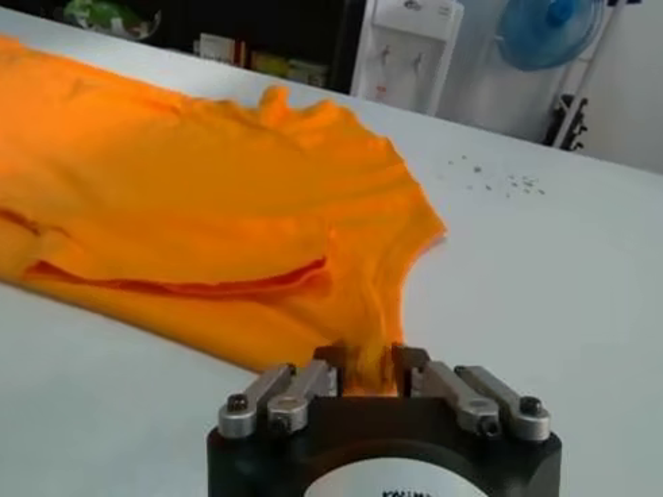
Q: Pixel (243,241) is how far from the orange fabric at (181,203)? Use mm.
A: about 61 millimetres
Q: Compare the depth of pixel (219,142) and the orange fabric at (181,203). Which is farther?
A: pixel (219,142)
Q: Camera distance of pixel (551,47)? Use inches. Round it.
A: about 50 inches
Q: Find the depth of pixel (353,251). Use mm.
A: about 299 millimetres
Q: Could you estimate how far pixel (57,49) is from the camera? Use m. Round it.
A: about 0.53 metres
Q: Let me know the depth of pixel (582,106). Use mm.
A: about 1675 millimetres
